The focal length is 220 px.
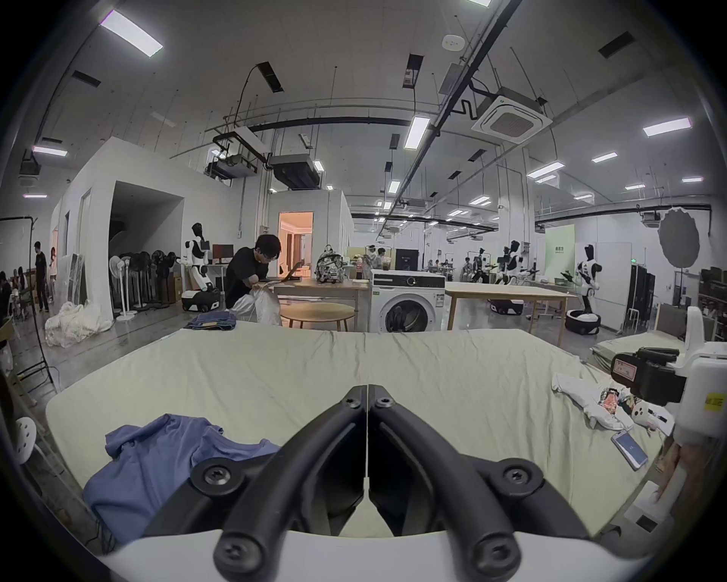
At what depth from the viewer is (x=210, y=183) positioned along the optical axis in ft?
14.136

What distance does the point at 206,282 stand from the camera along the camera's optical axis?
3.146m

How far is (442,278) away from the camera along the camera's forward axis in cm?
165.7

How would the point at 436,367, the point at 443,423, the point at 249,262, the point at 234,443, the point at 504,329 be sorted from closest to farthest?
the point at 234,443 → the point at 443,423 → the point at 436,367 → the point at 504,329 → the point at 249,262

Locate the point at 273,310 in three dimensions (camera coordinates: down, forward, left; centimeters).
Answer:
(16.0, 170.6, 75.3)

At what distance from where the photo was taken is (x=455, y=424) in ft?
1.456

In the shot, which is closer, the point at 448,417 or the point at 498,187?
the point at 448,417

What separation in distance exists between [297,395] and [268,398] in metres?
0.082

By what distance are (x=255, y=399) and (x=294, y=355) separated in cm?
30.2

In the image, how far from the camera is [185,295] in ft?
9.678

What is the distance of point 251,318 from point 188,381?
129.0cm

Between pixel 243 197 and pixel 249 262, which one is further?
pixel 243 197

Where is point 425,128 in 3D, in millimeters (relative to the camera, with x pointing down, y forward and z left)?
(-2980, 3110, -1123)

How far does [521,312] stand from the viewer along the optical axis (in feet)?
12.405

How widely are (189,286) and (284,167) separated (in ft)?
12.468

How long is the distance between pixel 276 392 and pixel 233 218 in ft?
21.786

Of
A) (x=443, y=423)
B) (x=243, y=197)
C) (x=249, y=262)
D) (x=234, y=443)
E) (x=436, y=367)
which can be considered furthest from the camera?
(x=243, y=197)

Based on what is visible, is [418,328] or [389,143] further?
[389,143]

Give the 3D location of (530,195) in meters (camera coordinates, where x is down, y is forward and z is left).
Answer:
(-3.190, 5.297, -5.534)

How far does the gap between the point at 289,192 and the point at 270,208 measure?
811 millimetres

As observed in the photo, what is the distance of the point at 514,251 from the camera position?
12.543 feet

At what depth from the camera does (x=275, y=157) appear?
15.417ft

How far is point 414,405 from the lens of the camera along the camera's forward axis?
1.740ft
